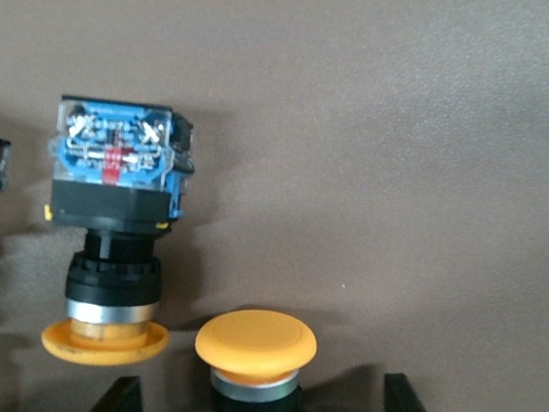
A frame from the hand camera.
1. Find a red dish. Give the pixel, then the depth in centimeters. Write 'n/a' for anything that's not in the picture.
n/a
